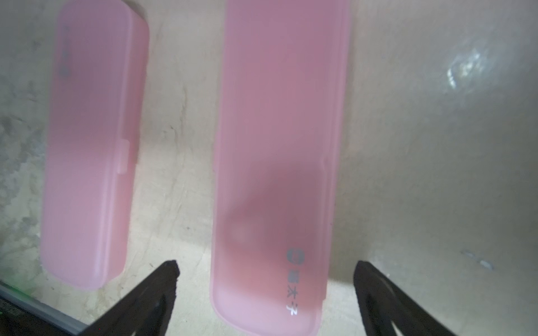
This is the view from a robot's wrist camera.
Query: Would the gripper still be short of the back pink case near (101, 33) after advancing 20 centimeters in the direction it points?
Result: no
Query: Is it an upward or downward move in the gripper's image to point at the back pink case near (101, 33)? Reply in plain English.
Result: In the picture, up.
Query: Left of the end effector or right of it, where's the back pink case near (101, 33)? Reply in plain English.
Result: My answer: left.
